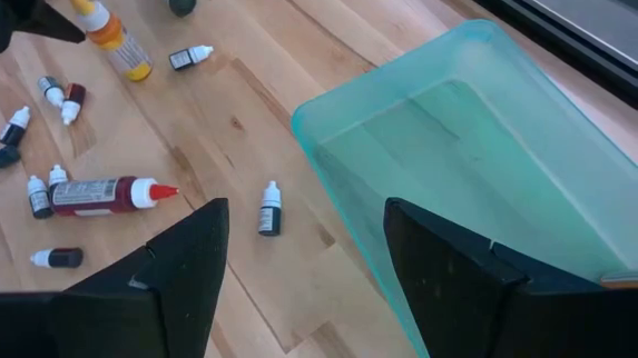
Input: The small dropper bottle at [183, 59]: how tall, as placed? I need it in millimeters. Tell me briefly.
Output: It's 18 mm tall.
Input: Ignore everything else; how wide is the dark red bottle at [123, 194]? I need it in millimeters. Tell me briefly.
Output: Somewhere near 32 mm.
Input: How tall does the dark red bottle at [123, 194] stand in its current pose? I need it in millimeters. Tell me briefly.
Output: It stands 34 mm high.
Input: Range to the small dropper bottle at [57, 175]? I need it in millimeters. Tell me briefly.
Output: Approximately 372 mm.
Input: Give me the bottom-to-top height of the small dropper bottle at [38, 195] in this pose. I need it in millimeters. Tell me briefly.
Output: It stands 19 mm high.
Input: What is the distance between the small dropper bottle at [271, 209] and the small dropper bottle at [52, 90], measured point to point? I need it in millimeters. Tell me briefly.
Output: About 298 mm.
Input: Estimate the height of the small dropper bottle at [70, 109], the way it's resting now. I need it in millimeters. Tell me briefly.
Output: It's 19 mm tall.
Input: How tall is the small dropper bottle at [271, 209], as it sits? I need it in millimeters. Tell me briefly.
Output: It's 18 mm tall.
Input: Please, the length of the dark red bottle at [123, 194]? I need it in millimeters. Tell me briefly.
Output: It measures roughly 119 mm.
